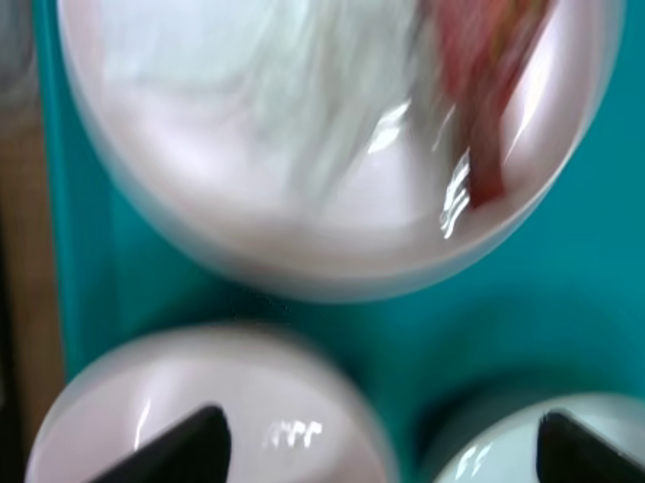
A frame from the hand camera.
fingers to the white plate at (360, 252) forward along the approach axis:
3.9 inches.
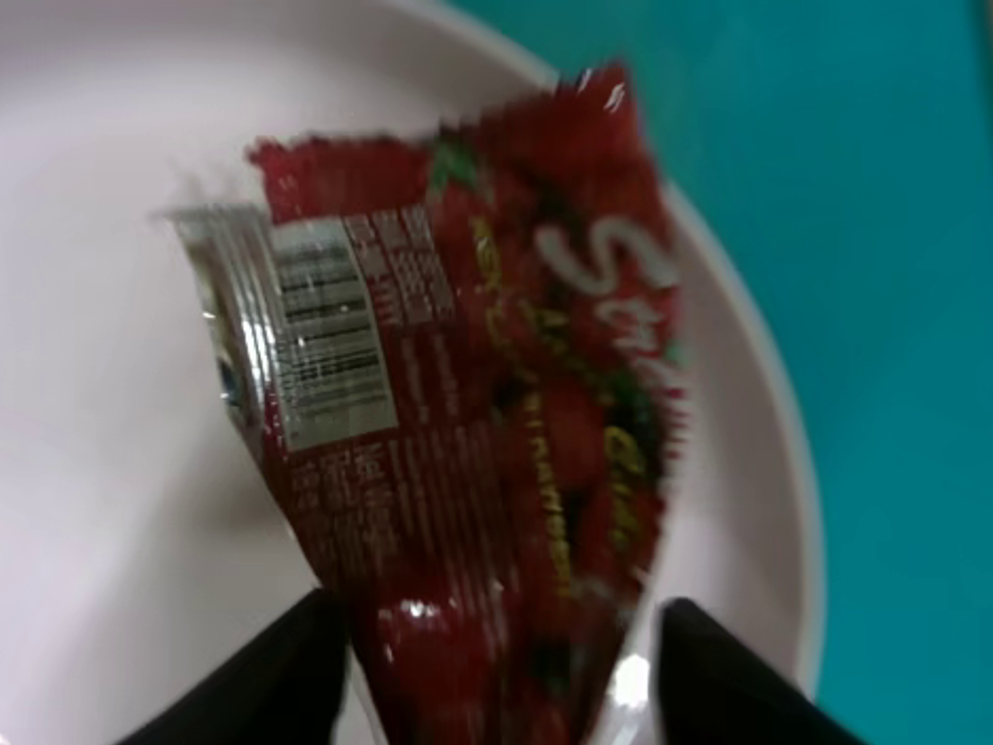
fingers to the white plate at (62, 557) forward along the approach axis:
0.9 inches.
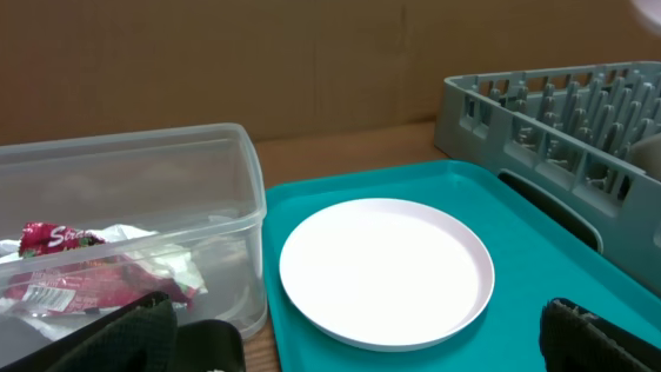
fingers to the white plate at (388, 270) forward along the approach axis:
8.2 inches.
